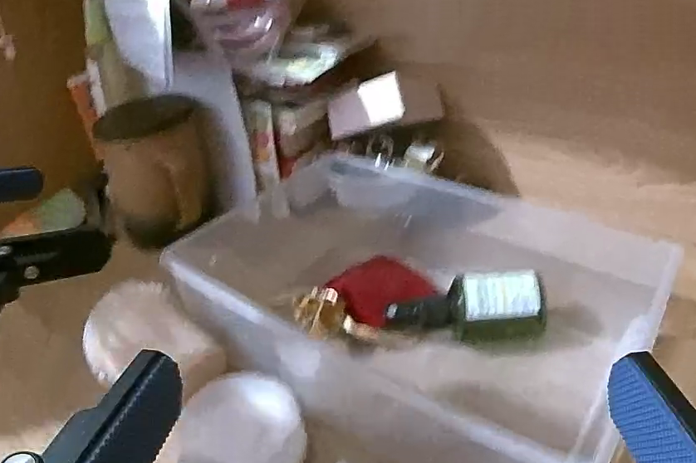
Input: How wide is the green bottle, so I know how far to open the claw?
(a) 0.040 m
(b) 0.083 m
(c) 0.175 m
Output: (a)
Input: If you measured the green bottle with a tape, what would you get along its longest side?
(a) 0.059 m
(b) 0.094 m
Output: (b)
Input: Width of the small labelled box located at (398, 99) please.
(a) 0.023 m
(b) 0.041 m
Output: (b)
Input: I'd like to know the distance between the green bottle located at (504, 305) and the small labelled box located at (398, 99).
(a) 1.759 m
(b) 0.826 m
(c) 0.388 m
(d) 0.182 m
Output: (d)
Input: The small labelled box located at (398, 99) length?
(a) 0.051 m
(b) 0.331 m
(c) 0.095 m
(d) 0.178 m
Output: (c)
